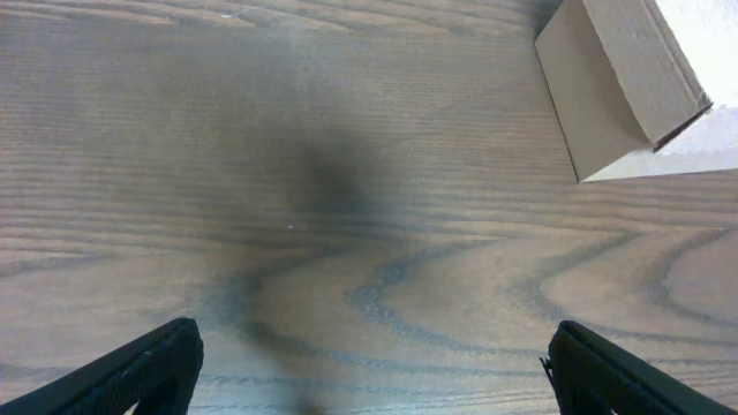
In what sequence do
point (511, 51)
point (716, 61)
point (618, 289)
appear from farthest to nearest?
1. point (511, 51)
2. point (618, 289)
3. point (716, 61)

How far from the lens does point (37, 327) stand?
0.21 meters

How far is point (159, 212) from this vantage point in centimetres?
24.1

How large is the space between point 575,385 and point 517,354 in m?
0.17

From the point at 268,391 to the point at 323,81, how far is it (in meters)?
0.22

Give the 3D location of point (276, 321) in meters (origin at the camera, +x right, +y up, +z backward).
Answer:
(-0.058, -0.069, -0.229)

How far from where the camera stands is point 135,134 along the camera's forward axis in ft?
0.84

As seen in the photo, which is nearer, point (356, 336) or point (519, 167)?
point (356, 336)

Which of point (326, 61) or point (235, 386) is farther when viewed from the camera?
point (326, 61)

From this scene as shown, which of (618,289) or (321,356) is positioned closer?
(321,356)

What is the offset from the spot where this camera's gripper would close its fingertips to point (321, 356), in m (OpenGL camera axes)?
(-0.029, -0.056, -0.130)

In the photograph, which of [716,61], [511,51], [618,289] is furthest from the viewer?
[511,51]

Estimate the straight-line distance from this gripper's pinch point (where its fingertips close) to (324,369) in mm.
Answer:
145

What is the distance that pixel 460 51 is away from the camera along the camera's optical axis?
31.3 centimetres

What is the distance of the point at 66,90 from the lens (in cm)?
26.0

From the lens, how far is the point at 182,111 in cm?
26.6

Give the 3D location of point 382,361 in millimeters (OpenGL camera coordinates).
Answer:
(7, -94, -229)

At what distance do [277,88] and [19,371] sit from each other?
23.1 centimetres

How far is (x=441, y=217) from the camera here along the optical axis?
26.3 cm

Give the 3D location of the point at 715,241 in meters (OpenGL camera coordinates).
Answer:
(0.263, -0.026, -0.284)

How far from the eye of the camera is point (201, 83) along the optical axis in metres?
0.27

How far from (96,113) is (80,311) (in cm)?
13.4

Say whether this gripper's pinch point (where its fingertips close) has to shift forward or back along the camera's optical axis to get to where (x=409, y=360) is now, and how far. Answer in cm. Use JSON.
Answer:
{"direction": "forward", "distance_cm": 13.5}

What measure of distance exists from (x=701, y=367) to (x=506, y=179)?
0.591ft

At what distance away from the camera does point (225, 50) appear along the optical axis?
28.7cm

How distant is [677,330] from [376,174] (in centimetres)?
23.6

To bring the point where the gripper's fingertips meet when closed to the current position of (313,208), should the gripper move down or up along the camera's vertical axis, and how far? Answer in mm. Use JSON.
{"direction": "up", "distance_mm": 34}
